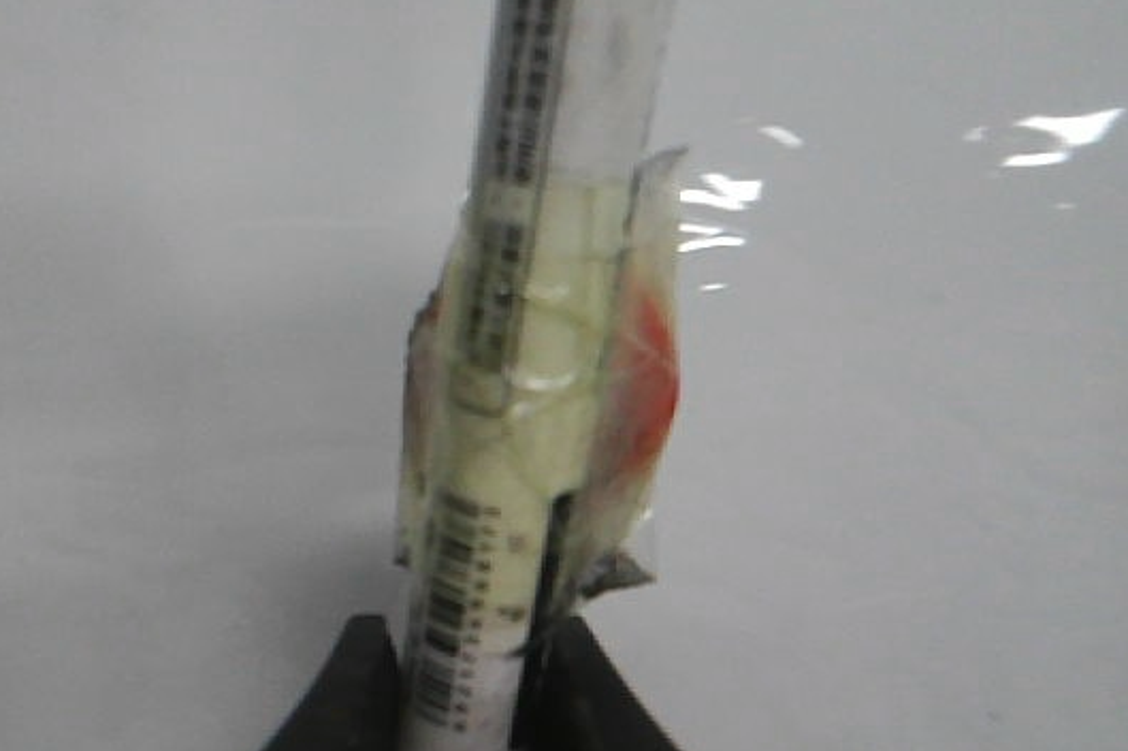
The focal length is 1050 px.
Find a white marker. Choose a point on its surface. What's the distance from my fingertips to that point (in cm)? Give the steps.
Where the fingertips would meet: pixel (464, 691), depth ≈ 11.6 cm
White marker: pixel (512, 344), depth ≈ 8.5 cm
Forward = object depth − fingertip depth = 8.5 − 11.6 = -3.1 cm
Right of the fingertips ≈ 0.4 cm
Down from the fingertips ≈ -3.7 cm
Straight-line distance = √(forward² + right² + down²) = √((-3.1)² + 0.4² + (-3.7)²) = 4.8 cm
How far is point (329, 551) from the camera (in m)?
0.17
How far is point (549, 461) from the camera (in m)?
0.09
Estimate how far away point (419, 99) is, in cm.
16.5
